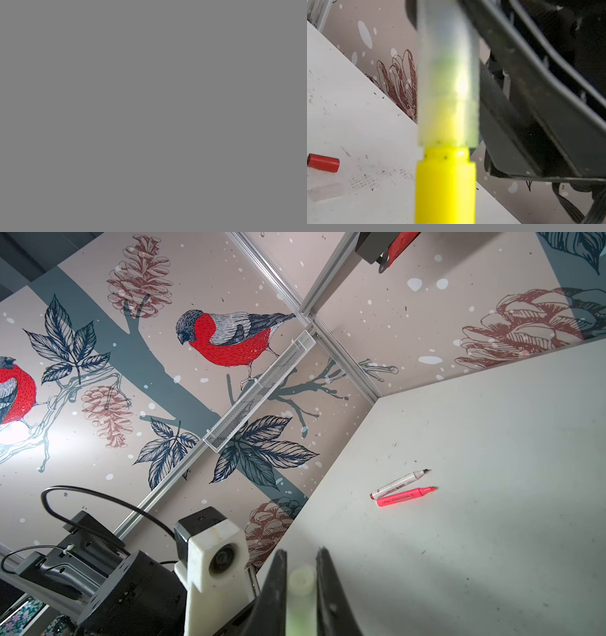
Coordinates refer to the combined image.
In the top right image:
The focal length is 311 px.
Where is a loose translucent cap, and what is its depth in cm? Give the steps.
Pixel: (325, 192)
Opposite edges: (308, 196), (344, 188)
Size in pixels = sqrt((344 - 308)^2 + (196 - 188)^2) = 37 px
Actual size: about 4.6 cm
Depth = focal length * actual size / size in pixels = 311 * 4.6 / 37 = 38.7 cm
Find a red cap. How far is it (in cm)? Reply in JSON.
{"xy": [322, 163], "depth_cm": 40.2}
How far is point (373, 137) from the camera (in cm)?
53.0
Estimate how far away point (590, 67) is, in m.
0.103
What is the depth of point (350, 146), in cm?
47.7
